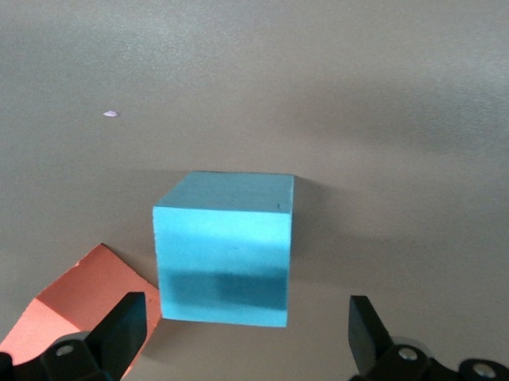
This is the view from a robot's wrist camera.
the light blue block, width 6.1 centimetres
